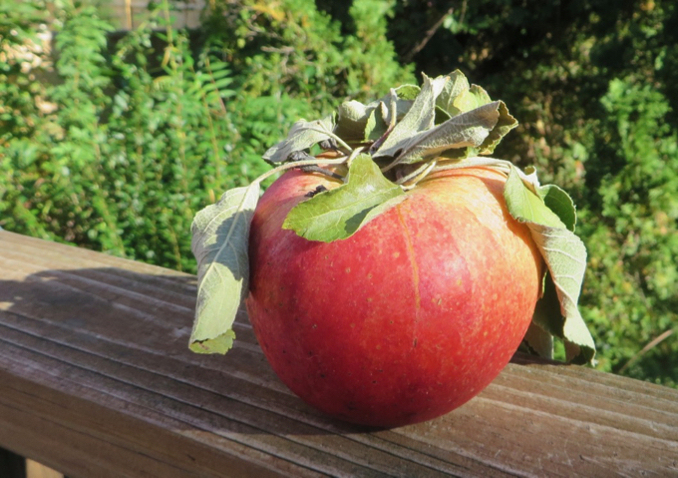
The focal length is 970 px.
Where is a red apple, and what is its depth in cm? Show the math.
Pixel: (394, 299)
Edge pixels: (254, 327), (541, 267)
Span in pixels = √((541 - 254)² + (327 - 267)²) = 293 px
Actual span ≈ 8.3 cm
Distance = focal length × actual span / span in pixels = 970 × 8.3 / 293 = 27.5 cm
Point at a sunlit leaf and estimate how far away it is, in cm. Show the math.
Pixel: (220, 266)
Edge pixels: (208, 352), (234, 189)
Span in pixels = √((234 - 208)² + (352 - 189)²) = 165 px
Actual span ≈ 4.8 cm
Distance = focal length × actual span / span in pixels = 970 × 4.8 / 165 = 28.2 cm
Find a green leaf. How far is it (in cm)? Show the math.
Pixel: (557, 265)
Edge pixels: (513, 168), (585, 361)
Span in pixels = √((585 - 513)² + (361 - 168)²) = 206 px
Actual span ≈ 6.2 cm
Distance = focal length × actual span / span in pixels = 970 × 6.2 / 206 = 29.2 cm
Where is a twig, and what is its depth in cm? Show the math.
Pixel: (647, 348)
Edge pixels: (618, 372), (674, 328)
Span in pixels = √((674 - 618)² + (372 - 328)²) = 71 px
Actual span ≈ 5.1 cm
Distance = focal length × actual span / span in pixels = 970 × 5.1 / 71 = 69.7 cm
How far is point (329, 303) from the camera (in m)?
0.269
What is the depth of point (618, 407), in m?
0.313
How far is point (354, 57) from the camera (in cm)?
78.3
